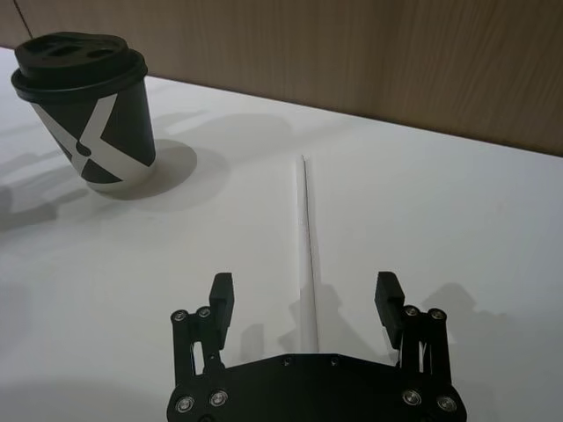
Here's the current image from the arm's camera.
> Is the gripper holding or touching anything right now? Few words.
Nothing, jaws are open
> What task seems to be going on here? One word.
Grasping
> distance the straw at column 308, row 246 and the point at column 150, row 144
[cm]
Approx. 15.9 cm
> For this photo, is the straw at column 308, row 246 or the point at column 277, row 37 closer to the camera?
The straw at column 308, row 246
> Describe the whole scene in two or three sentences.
A black two-finger gripper is at the bottom of the view, over a white tabletop with a wood-grain panel behind it. A thin white straw-like stick lies on the table, running away from the gripper between its fingers. A black and white paper cup with a black lid stands at the upper left.
